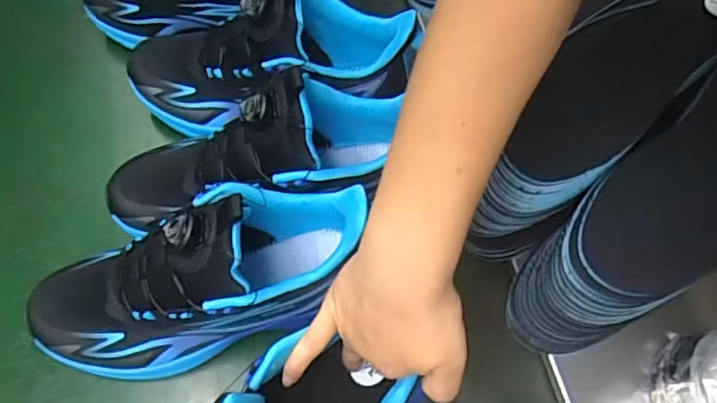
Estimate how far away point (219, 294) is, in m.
0.349
